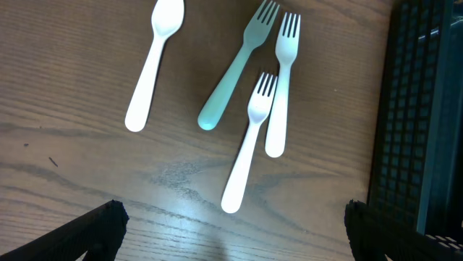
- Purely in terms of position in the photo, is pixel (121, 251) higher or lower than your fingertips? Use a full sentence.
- Pixel (121, 251) is lower in the photo.
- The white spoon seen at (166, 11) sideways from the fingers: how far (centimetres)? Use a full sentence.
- Compared with the fingertips, the white spoon seen at (166, 11) sits off to the side by 7.3 centimetres to the left.
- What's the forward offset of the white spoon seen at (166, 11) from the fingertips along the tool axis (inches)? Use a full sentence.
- The approach-axis offset between the TCP and the white spoon seen at (166, 11) is 8.6 inches.
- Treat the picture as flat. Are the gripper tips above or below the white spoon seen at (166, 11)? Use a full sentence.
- In the picture, the gripper tips are below the white spoon seen at (166, 11).
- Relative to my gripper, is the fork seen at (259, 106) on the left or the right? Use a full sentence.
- With respect to the fingers, the fork seen at (259, 106) is located on the right.
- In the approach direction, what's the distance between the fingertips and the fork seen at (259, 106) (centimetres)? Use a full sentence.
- The along-axis distance from the fingertips to the fork seen at (259, 106) works out to 18.1 centimetres.
